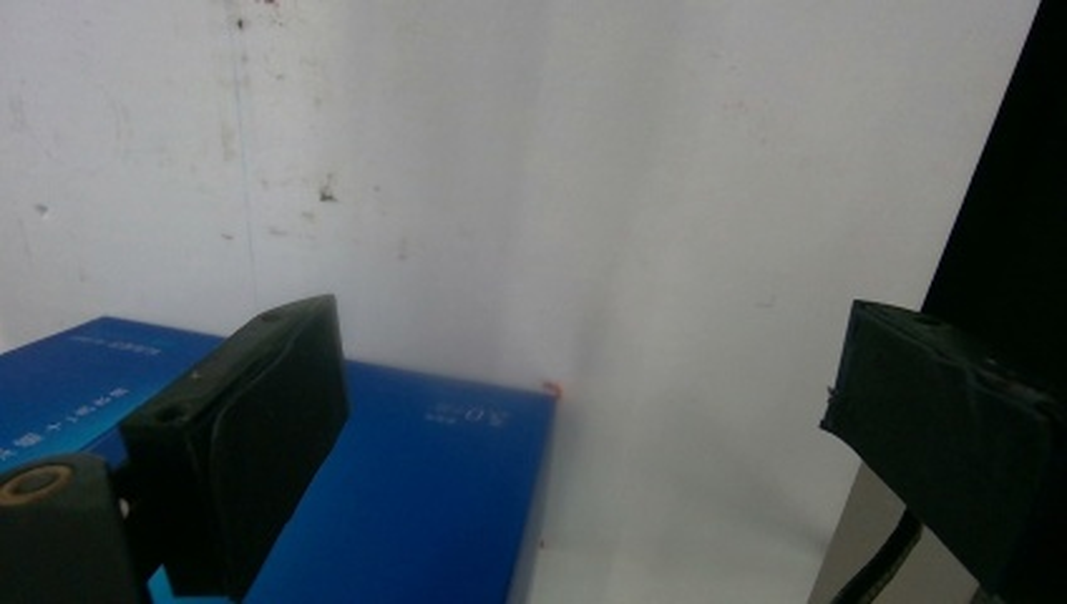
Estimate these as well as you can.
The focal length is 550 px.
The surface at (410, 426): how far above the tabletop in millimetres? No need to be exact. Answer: 45 mm
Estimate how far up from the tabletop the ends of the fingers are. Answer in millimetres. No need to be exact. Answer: 125 mm
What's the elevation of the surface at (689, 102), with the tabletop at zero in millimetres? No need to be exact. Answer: 0 mm
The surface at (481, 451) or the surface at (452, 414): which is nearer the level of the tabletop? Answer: the surface at (452, 414)
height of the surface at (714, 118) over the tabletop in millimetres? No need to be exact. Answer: 0 mm
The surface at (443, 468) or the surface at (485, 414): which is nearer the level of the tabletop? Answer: the surface at (485, 414)
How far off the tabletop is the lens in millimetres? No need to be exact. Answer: 229 mm
